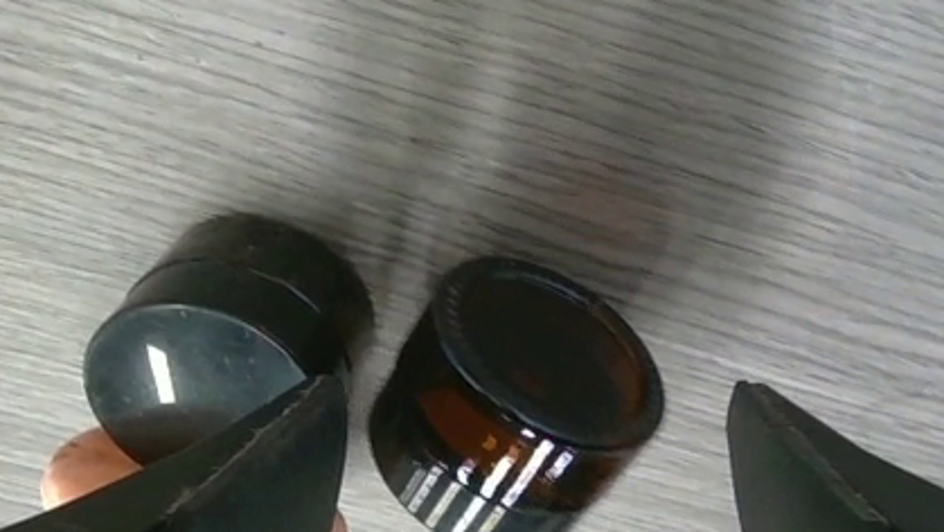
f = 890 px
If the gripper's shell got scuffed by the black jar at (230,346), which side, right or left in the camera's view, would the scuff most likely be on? left
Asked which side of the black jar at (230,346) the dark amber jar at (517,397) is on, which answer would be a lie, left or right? left
